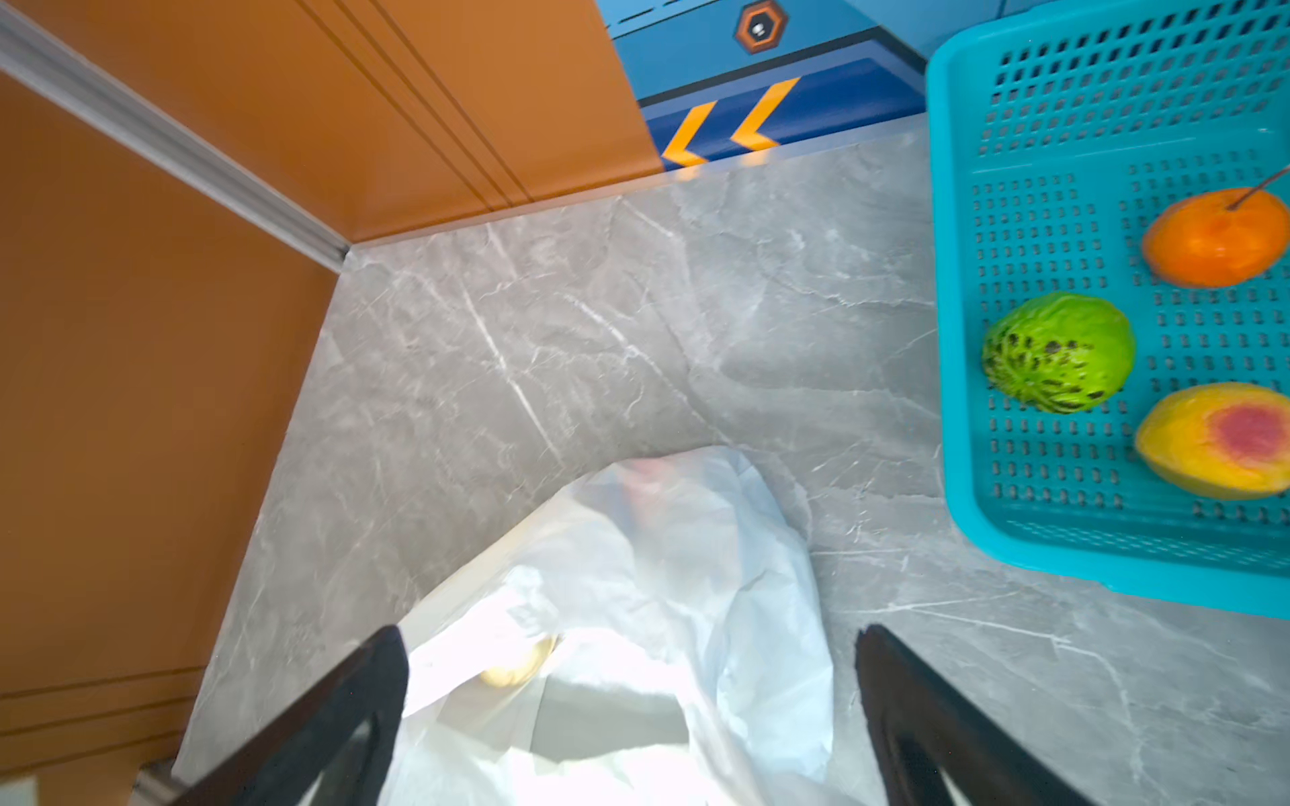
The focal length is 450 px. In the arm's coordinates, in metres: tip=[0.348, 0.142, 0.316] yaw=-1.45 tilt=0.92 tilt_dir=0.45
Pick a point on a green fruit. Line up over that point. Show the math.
Green fruit: pixel (1059, 348)
Spot straight below the gripper: (775, 613)
Gap right in the image ≈ 0.185 m
Gap up in the image ≈ 0.144 m
Image right, in the arm's axes = (cos(yaw), sin(yaw)) = (cos(-1.45), sin(-1.45)) = (0.121, -0.993)
Image up, in the arm's axes = (-sin(yaw), cos(yaw)) = (0.993, 0.121)
Move = gap right × image right + gap up × image up = 0.185 × (0.121, -0.993) + 0.144 × (0.993, 0.121) = (0.165, -0.166) m
New position = tip + move = (0.348, 0.142) + (0.165, -0.166) = (0.513, -0.024) m
Length of the move = √(0.165² + (-0.166)²) = 0.234 m
Lined up before the move (within 0.02 m)? 0.234 ≥ 0.02, so no
